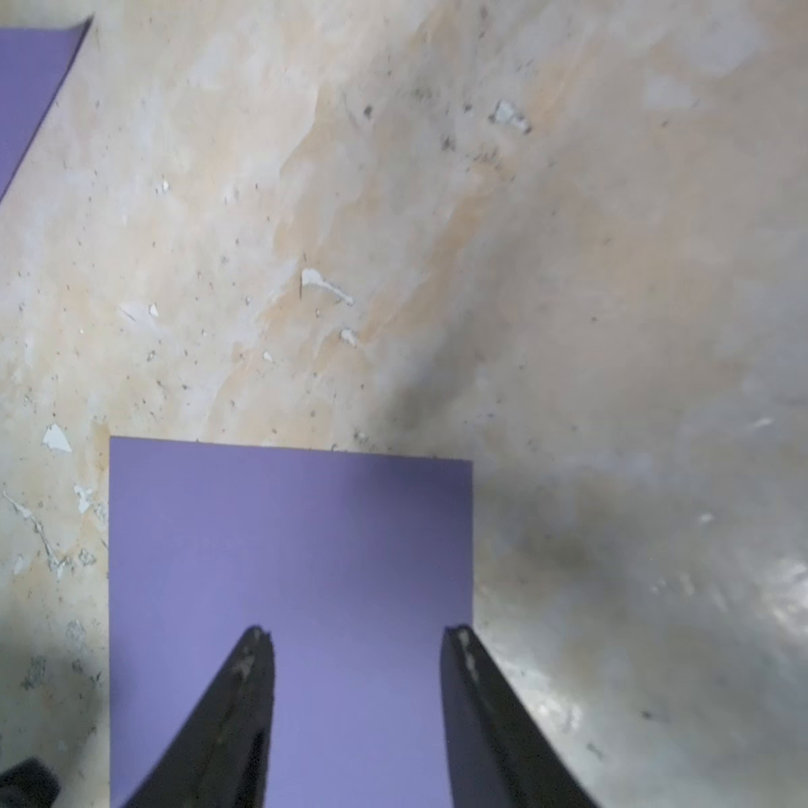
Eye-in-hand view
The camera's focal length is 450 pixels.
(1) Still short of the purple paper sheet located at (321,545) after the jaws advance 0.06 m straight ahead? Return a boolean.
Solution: false
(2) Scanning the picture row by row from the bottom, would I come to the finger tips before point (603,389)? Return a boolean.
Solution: true
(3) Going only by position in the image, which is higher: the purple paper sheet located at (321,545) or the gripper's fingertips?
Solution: the purple paper sheet located at (321,545)
